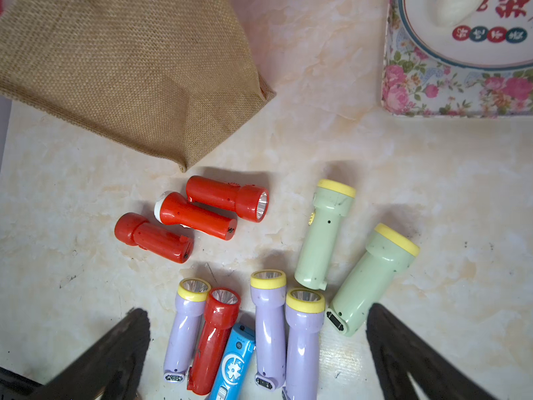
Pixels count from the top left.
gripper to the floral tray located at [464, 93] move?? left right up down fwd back 0.245m to the right; 0.067m up; 0.226m forward
